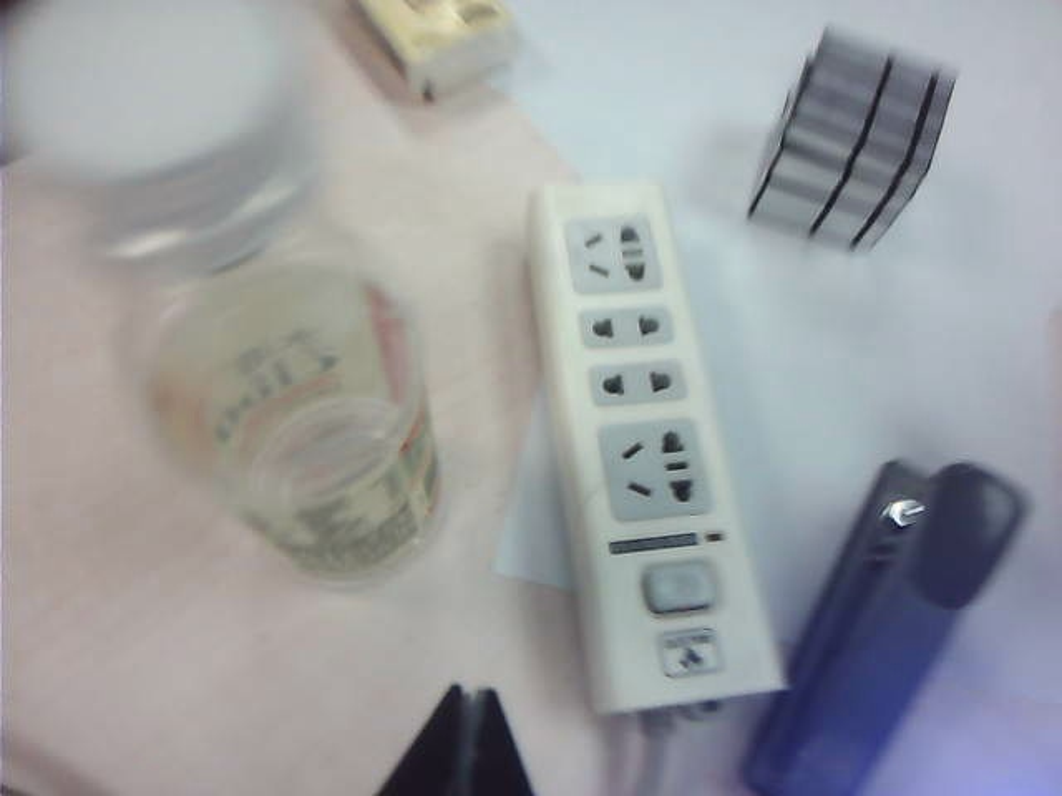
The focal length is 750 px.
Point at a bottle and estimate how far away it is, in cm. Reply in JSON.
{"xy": [274, 357], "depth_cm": 13.4}
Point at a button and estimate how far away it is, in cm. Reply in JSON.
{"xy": [676, 587], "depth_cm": 23.7}
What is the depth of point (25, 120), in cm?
9.2
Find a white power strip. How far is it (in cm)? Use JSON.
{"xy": [676, 630], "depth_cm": 23.3}
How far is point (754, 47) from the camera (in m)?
0.394
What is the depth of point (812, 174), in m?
0.315
